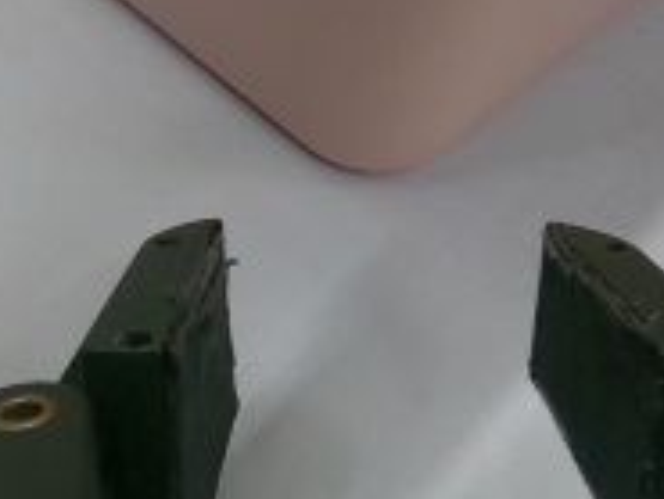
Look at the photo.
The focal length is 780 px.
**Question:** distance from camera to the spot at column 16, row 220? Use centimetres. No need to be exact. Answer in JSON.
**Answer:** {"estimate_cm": 15}

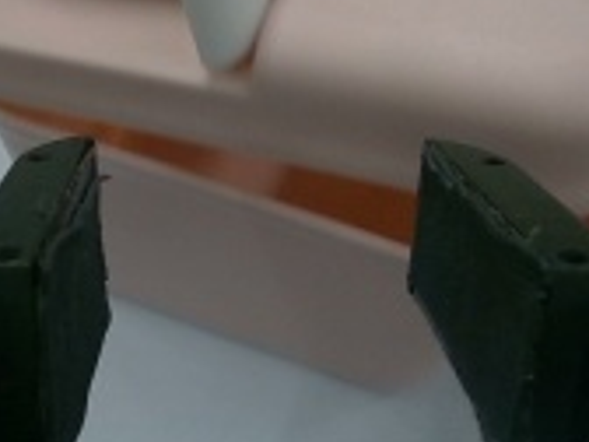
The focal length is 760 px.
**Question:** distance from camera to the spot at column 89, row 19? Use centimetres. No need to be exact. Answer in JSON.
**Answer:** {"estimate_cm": 15}

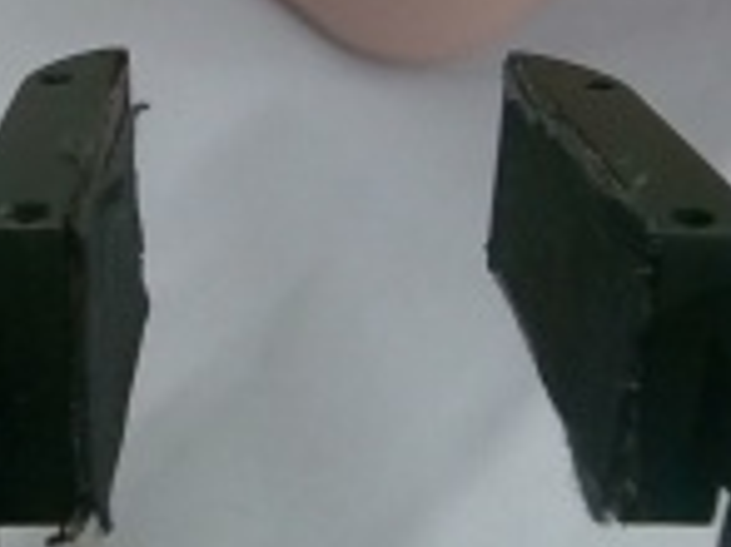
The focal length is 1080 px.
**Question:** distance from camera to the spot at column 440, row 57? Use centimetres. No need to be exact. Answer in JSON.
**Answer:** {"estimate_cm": 18}

